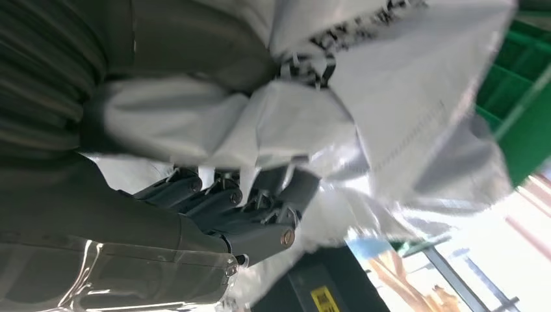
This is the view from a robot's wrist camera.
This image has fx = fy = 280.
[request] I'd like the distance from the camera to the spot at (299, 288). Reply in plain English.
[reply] It's 0.305 m away.
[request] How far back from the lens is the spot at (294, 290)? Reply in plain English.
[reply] 0.302 m, roughly.
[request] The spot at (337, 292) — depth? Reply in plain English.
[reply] The camera is 0.306 m from the spot at (337, 292).
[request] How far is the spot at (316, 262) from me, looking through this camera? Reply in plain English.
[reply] It's about 0.329 m away.
